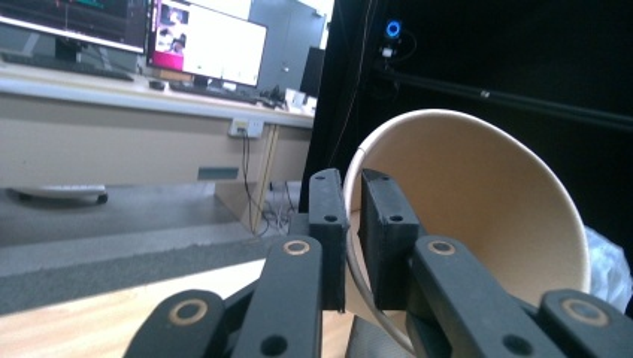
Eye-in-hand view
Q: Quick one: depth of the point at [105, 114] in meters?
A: 1.26
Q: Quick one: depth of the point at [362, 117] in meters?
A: 1.62
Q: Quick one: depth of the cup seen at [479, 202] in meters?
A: 0.16
